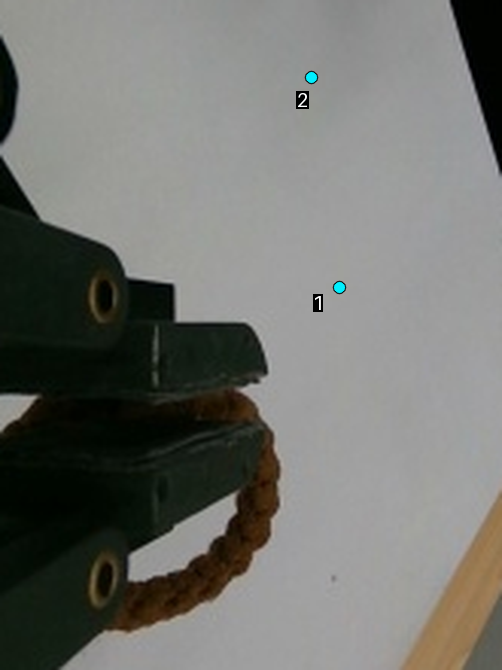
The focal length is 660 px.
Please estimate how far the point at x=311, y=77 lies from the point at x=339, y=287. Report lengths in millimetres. 101
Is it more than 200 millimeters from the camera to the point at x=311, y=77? Yes
